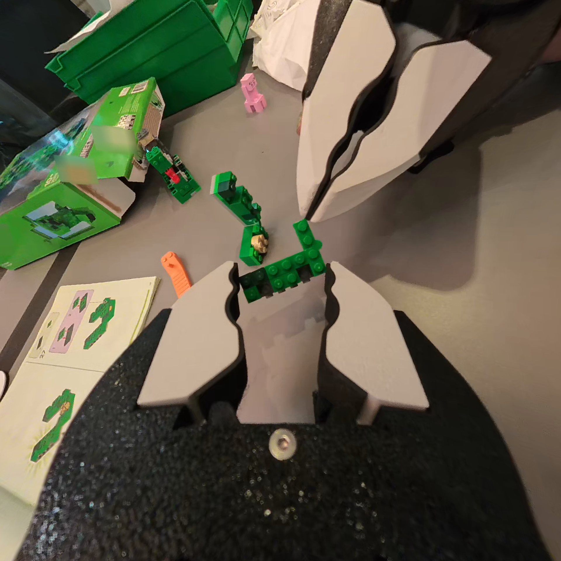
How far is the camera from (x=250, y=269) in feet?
0.68

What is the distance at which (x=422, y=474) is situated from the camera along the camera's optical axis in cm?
4.5

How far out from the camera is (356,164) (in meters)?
0.11

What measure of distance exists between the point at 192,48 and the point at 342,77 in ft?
1.21

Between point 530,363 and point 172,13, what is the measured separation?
0.50 meters

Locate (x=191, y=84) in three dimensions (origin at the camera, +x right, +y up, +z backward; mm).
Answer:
(-145, 319, -384)

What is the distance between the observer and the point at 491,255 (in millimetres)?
142

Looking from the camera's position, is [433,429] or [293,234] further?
[293,234]

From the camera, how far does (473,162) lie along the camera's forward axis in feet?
0.56

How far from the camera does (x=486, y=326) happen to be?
0.13 m

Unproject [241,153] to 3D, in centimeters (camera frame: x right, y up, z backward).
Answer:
(-4.9, 15.9, -29.5)

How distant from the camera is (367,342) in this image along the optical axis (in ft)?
0.26

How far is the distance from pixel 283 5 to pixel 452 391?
1.750 feet

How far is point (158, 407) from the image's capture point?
60mm

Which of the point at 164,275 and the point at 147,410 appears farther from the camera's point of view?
the point at 164,275

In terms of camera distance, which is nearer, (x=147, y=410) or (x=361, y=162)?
(x=147, y=410)

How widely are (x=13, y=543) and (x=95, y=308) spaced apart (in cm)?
18.5

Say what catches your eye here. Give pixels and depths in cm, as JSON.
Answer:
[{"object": "green L-shaped lego assembly", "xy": [291, 270], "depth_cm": 13.0}, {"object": "green box", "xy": [60, 212], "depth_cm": 30.3}, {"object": "green bin", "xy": [152, 54], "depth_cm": 34.7}, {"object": "tan flower", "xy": [255, 242], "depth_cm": 19.7}, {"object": "open instruction booklet", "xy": [91, 327], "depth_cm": 25.6}, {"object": "orange brick separator", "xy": [177, 278], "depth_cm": 23.1}]
